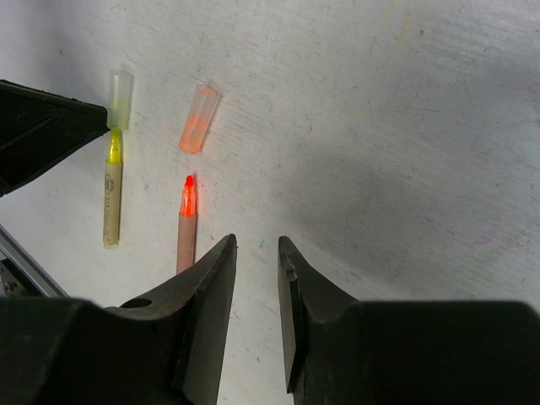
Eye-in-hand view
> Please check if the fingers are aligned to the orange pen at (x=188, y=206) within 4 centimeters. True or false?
false
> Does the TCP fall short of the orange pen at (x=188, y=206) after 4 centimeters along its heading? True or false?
true
